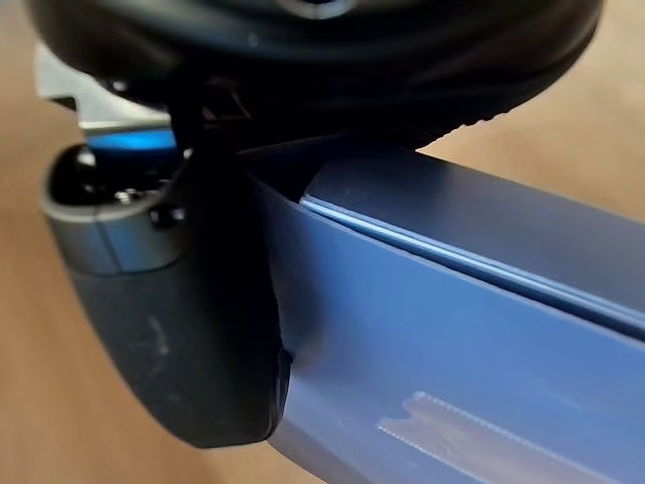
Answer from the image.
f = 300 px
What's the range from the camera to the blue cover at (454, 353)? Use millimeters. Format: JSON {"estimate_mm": 73}
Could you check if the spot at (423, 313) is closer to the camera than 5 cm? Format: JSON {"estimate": false}
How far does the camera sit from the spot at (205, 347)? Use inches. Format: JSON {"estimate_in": 2.6}
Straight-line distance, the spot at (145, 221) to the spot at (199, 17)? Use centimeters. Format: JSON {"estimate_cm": 3.0}
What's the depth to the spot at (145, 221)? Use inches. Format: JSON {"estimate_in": 1.9}
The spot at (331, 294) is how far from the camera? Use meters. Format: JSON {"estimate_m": 0.078}
